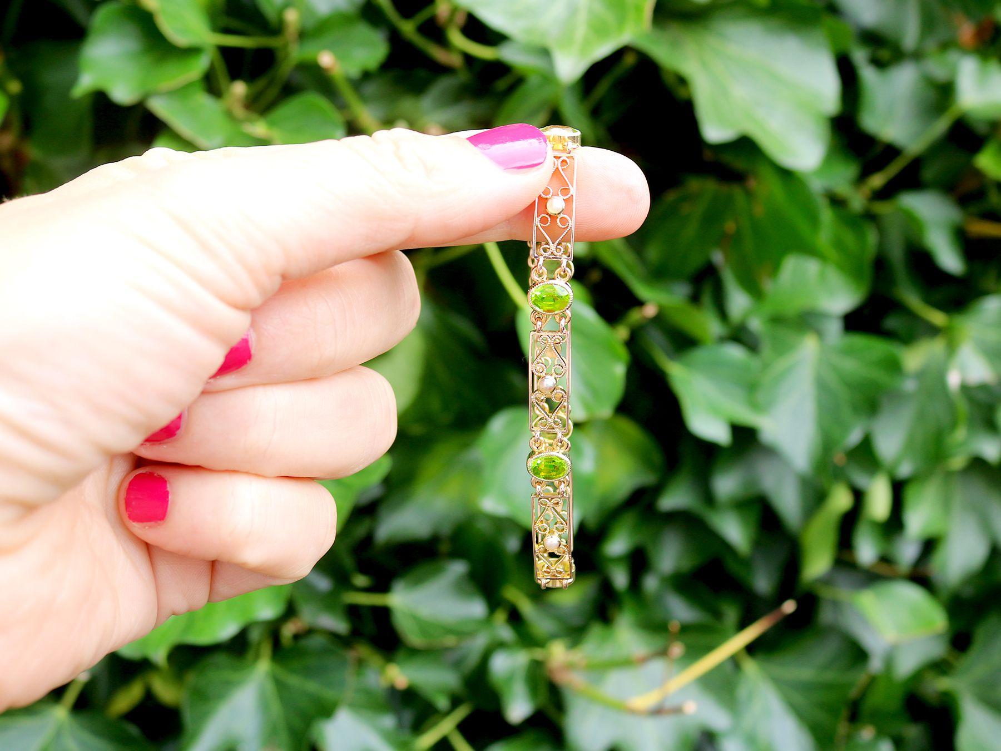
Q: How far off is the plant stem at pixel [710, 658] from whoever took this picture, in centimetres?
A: It's about 29.4 centimetres away.
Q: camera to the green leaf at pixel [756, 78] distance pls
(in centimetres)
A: Its depth is about 25.3 centimetres.
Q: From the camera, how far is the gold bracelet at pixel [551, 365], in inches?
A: It's roughly 7.9 inches from the lens.
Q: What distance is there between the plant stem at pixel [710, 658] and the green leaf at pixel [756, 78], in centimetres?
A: approx 15.4 centimetres
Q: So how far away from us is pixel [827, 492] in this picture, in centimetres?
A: It's about 29.1 centimetres away.
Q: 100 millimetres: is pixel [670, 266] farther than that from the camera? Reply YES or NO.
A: YES
